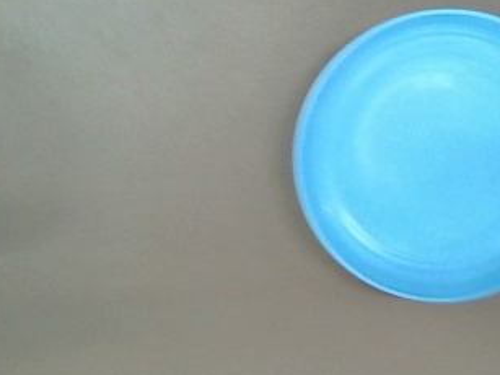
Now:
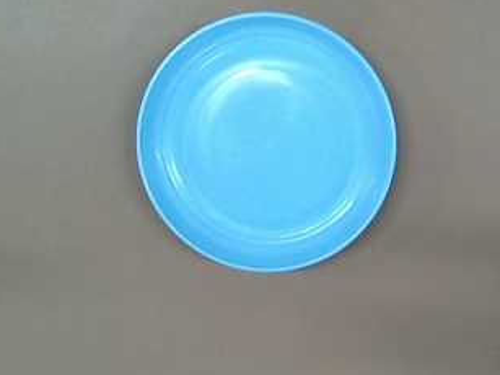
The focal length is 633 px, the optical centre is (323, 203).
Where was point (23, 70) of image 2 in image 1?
[162, 139]
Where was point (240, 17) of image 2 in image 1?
[384, 26]
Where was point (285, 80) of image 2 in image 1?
[451, 82]
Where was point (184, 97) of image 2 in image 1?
[339, 128]
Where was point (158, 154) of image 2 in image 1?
[323, 196]
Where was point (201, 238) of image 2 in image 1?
[387, 277]
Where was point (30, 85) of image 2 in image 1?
[172, 153]
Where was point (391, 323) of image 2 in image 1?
out of view
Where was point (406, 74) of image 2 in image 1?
out of view
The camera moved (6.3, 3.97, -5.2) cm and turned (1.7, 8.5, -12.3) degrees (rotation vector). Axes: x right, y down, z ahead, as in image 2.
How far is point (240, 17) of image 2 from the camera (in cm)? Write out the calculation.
Match in image 1: (384, 26)
Lens distortion: small
Without the rotation = (384, 26) rotated by (-1.7, -8.5, 12.3) degrees = (324, 54)
Shift in x = 324 - 240 = 84 px
Pixels from centre = 324 - 323 = 1 px
Depth = (focal length * move right - pixels from centre * move ahead) / shift = (633 * 6.3 - 1 * (-5.2)) / 84 = (3987.9 - (-5.2)) / 84 = 3993.1 / 84 = 47.5 cm
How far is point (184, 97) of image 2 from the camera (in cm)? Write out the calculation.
Match in image 1: (339, 128)
Lens distortion: small
Without the rotation = (339, 128) rotated by (-1.7, -8.5, 12.3) degrees = (259, 142)
Shift in x = 259 - 184 = 75 px
Pixels from centre = 259 - 323 = -64 px
Depth = (focal length * move right - pixels from centre * move ahead) / shift = (633 * 6.3 - (-64) * (-5.2)) / 75 = (3987.9 - 332.8) / 75 = 3655.1 / 75 = 48.7 cm
